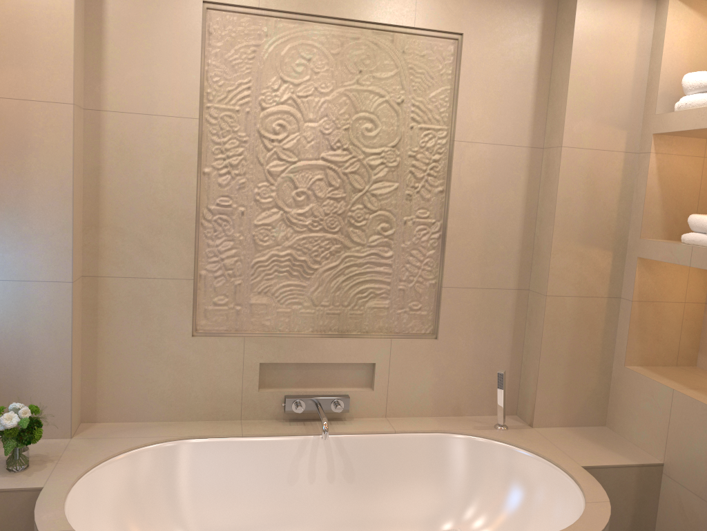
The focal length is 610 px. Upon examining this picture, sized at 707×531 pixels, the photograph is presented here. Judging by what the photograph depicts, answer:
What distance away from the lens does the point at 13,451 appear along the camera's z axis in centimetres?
202

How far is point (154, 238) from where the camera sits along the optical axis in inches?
95.8

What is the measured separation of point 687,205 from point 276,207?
178cm

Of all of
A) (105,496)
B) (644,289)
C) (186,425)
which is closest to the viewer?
(105,496)

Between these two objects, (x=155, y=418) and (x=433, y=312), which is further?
(x=433, y=312)

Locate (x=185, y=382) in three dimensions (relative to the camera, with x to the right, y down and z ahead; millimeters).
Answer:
(-697, 485, 2538)

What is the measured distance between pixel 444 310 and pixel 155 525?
57.0 inches

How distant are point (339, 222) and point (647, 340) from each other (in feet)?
4.79

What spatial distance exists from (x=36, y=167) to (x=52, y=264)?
35cm

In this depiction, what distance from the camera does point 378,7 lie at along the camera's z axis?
2498mm

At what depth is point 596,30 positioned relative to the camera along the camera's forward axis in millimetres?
2550

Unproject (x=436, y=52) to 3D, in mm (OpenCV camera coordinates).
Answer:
(350, -901, 2599)

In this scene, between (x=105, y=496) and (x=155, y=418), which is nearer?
(x=105, y=496)

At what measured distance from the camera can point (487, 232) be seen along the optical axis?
2.73 m

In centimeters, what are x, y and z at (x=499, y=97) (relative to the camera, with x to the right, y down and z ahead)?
(63, -73, 266)

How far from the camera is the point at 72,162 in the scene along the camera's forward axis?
2.20 metres

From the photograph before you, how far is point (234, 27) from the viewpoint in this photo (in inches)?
95.1

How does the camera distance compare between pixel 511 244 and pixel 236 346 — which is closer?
pixel 236 346

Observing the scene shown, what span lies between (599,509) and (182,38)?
227 centimetres

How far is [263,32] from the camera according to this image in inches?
96.1

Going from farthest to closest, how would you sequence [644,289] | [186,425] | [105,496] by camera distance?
[644,289] → [186,425] → [105,496]

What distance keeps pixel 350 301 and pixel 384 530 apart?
947 mm

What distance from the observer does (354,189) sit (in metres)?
2.60
